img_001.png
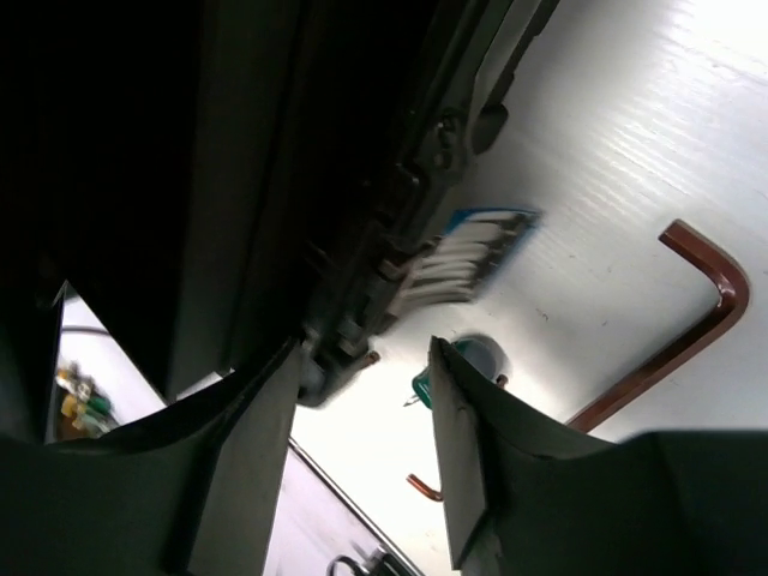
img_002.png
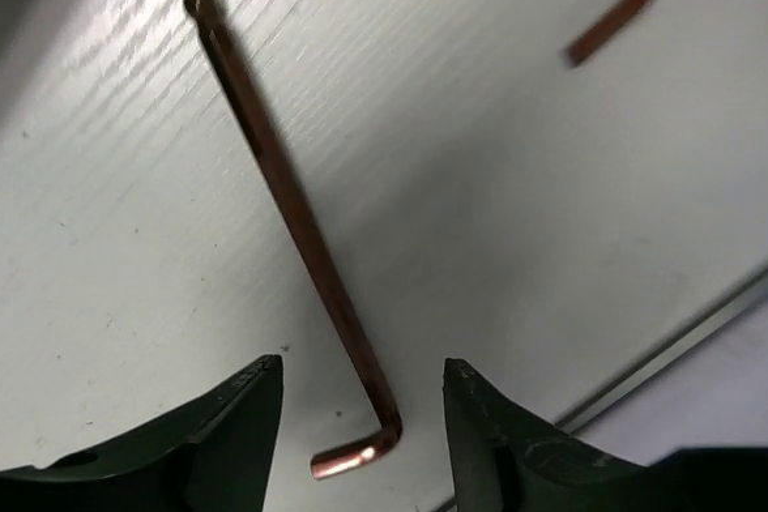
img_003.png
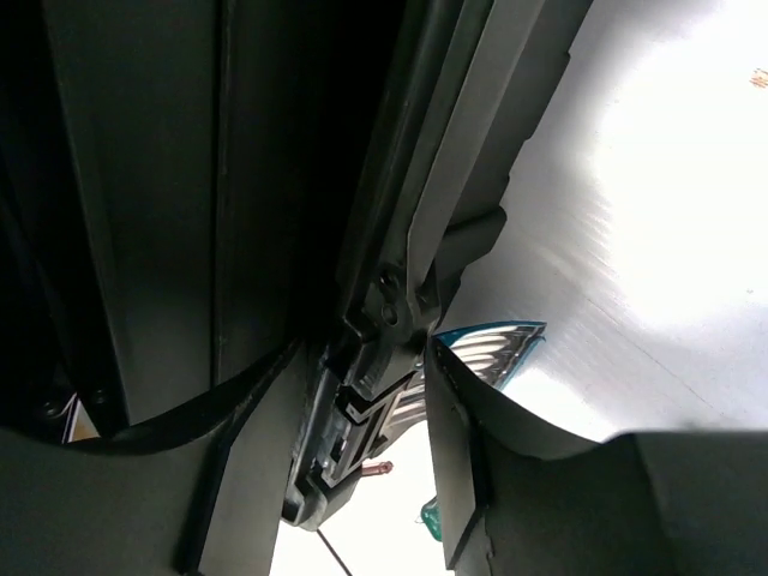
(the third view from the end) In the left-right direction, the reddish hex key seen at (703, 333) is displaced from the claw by 0.145 m to the right.
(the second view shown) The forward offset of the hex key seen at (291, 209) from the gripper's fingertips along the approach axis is 0.039 m.
